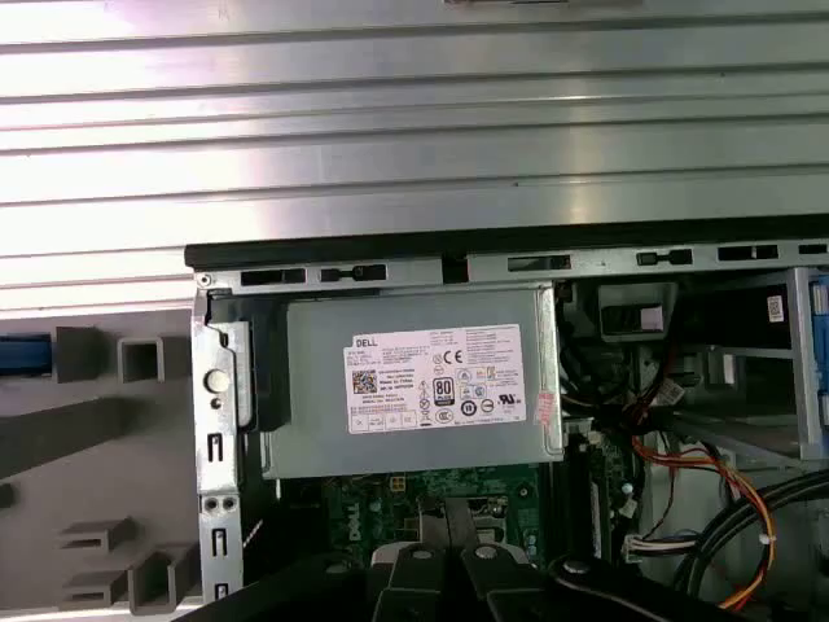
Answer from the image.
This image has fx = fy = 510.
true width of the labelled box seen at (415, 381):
75 millimeters.
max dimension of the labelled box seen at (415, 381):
117 millimeters.
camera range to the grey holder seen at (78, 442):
324 millimeters.
